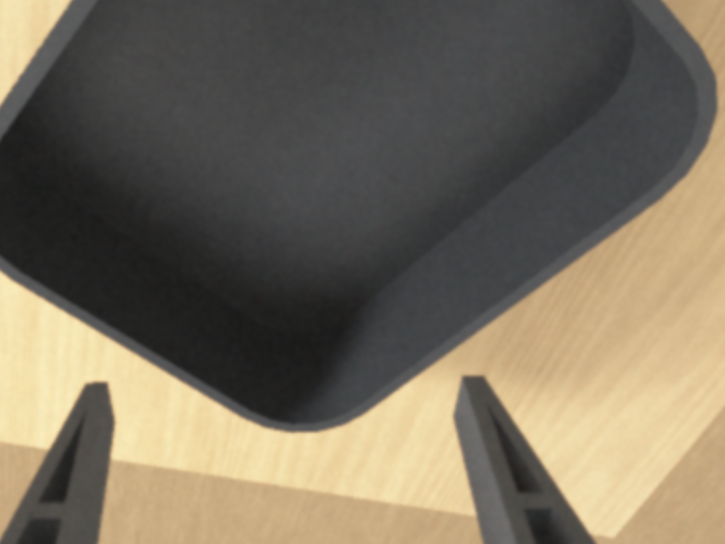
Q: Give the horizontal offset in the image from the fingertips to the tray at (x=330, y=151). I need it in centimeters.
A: 1.8 cm right.
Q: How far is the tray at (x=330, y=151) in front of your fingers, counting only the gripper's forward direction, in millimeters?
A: 121 mm.
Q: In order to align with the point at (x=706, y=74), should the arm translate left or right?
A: Right.
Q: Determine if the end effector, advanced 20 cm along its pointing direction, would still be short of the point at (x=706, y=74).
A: No.
